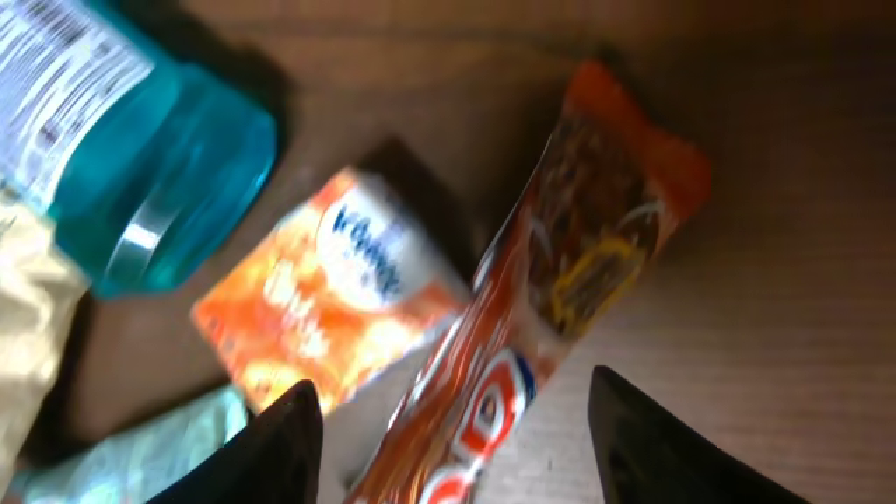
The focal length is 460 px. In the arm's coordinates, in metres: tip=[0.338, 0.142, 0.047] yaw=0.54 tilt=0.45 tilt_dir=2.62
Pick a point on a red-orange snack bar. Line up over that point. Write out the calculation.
Red-orange snack bar: pixel (562, 280)
Spot straight below the gripper: (470, 372)
Error right in the image ≈ 0.024 m
Error up in the image ≈ 0.026 m
Image right, in the arm's axes = (cos(yaw), sin(yaw)) = (cos(0.54), sin(0.54)) = (0.858, 0.514)
Image up, in the arm's axes = (-sin(yaw), cos(yaw)) = (-0.514, 0.858)
Move = error right × image right + error up × image up = 0.024 × (0.858, 0.514) + 0.026 × (-0.514, 0.858) = (0.007, 0.035) m
Target = tip + move = (0.338, 0.142) + (0.007, 0.035) = (0.345, 0.177) m
Length of the move = √(0.007² + 0.035²) = 0.036 m
Already lined up (within 0.02 m)? 0.036 ≥ 0.02, so no
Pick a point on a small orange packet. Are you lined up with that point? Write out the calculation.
Small orange packet: pixel (329, 293)
Spot straight below the gripper: (470, 372)
Error right in the image ≈ -0.040 m
Error up in the image ≈ 0.021 m
Image right, in the arm's axes = (cos(yaw), sin(yaw)) = (cos(0.54), sin(0.54)) = (0.858, 0.514)
Image up, in the arm's axes = (-sin(yaw), cos(yaw)) = (-0.514, 0.858)
Move = error right × image right + error up × image up = -0.040 × (0.858, 0.514) + 0.021 × (-0.514, 0.858) = (-0.045, -0.003) m
Target = tip + move = (0.338, 0.142) + (-0.045, -0.003) = (0.293, 0.139) m
Length of the move = √((-0.045)² + (-0.003)²) = 0.045 m
Lined up (within 0.02 m)? 0.045 ≥ 0.02, so no
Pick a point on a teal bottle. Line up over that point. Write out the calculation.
Teal bottle: pixel (154, 154)
Spot straight below the gripper: (470, 372)
Error right in the image ≈ -0.094 m
Error up in the image ≈ 0.061 m
Image right, in the arm's axes = (cos(yaw), sin(yaw)) = (cos(0.54), sin(0.54)) = (0.858, 0.514)
Image up, in the arm's axes = (-sin(yaw), cos(yaw)) = (-0.514, 0.858)
Move = error right × image right + error up × image up = -0.094 × (0.858, 0.514) + 0.061 × (-0.514, 0.858) = (-0.112, 0.004) m
Target = tip + move = (0.338, 0.142) + (-0.112, 0.004) = (0.226, 0.146) m
Length of the move = √((-0.112)² + 0.004²) = 0.112 m
Already lined up (within 0.02 m)? 0.112 ≥ 0.02, so no
